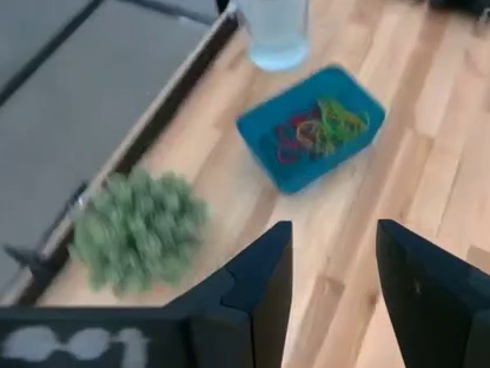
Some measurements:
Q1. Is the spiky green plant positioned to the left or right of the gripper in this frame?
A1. Left

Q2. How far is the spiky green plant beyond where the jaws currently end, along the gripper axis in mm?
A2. 264 mm

